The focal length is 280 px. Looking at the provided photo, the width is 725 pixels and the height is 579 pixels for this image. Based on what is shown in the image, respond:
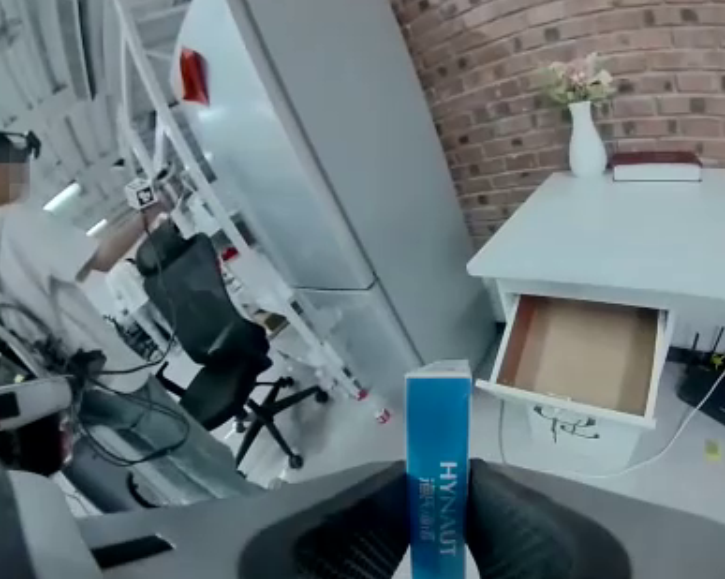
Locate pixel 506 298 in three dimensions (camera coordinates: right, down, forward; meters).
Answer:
(0.298, 0.016, 0.539)

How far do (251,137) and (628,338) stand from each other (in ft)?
3.279

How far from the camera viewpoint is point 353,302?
901mm

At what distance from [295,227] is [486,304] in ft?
3.047

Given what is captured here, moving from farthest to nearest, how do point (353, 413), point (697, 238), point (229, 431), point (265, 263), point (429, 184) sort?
1. point (229, 431)
2. point (353, 413)
3. point (265, 263)
4. point (429, 184)
5. point (697, 238)

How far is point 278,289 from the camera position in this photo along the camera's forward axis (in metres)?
1.237

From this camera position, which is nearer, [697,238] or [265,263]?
[697,238]

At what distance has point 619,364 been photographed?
406 millimetres

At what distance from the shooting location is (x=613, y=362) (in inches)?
16.41

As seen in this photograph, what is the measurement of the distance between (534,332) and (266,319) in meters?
2.153

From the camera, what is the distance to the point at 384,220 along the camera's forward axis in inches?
31.98

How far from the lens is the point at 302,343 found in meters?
1.962

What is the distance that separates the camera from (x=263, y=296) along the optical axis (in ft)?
4.776

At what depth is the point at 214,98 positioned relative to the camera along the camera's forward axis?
71.1 cm

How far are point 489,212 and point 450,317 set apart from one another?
469 mm

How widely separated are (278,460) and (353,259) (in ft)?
4.135

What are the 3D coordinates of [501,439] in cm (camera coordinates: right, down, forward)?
(50.9, 57.7, 90.3)

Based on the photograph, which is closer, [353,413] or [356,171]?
[356,171]

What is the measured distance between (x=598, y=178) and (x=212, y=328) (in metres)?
1.759

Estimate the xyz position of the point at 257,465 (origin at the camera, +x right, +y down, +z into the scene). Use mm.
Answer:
(-631, 955, 1439)

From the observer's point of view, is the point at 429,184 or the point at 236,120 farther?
the point at 429,184

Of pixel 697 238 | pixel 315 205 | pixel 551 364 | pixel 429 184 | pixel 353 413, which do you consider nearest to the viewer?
pixel 697 238

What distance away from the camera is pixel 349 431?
1324 mm
